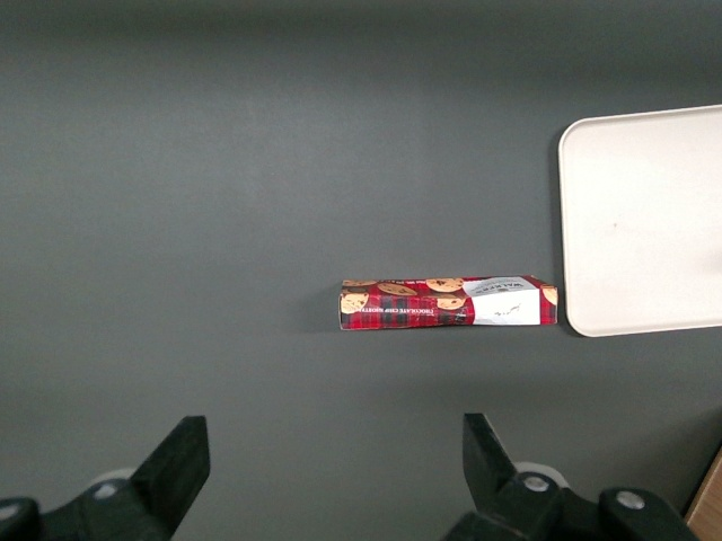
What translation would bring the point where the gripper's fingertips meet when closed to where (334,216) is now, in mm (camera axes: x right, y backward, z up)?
(-25, -381, 126)

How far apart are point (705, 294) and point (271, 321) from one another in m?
0.544

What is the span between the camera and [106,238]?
1.814 ft

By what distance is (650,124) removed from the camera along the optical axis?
52.2cm

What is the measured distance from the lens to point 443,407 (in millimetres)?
565

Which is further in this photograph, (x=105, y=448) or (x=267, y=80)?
(x=105, y=448)

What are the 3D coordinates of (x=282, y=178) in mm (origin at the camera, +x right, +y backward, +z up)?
(-101, -541, 121)

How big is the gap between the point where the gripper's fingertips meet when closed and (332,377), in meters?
0.409

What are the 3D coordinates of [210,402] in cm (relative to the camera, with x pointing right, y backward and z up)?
(-20.2, -57.1, -16.6)

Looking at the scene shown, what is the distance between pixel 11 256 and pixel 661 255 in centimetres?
81.9

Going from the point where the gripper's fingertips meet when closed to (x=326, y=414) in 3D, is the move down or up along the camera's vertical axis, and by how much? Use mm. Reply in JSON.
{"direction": "down", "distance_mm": 127}

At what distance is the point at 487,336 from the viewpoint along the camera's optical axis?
55.5cm

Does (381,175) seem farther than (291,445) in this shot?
No

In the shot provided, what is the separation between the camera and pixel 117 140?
21.28 inches

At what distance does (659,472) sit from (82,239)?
2.627 feet

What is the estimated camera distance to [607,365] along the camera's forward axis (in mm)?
553

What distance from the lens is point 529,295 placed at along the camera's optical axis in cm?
46.6

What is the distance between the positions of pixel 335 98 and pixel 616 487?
61.4cm

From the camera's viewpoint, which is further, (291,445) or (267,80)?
(291,445)

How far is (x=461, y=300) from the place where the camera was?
47.3cm

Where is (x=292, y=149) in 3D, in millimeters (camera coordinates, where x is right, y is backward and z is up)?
(-88, -537, 156)

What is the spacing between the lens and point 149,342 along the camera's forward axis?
565 millimetres

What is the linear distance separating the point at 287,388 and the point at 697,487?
21.59 inches

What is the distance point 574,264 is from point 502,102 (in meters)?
0.217

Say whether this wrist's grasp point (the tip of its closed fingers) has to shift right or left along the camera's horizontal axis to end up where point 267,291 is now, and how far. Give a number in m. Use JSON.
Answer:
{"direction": "left", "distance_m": 0.110}
